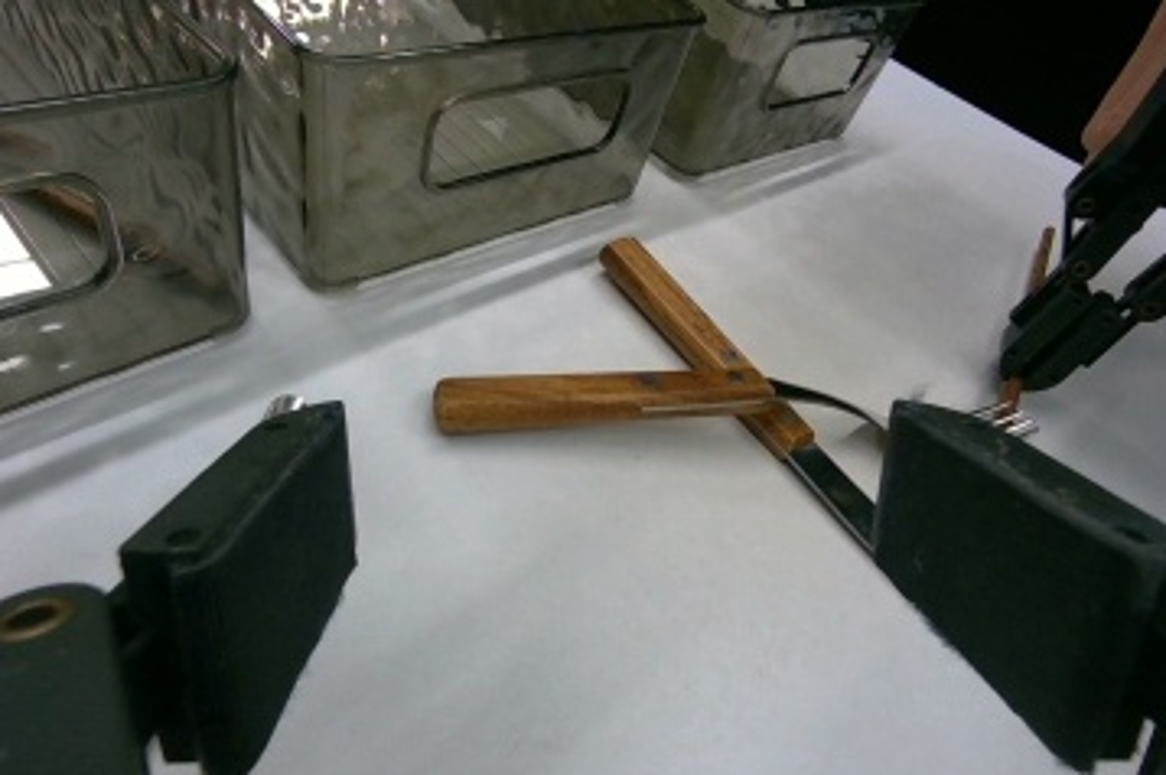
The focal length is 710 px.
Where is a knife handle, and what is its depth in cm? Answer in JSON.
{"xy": [519, 402], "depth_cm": 19.6}
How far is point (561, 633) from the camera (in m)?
0.169
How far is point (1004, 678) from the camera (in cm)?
7.5
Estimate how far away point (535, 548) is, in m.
0.182
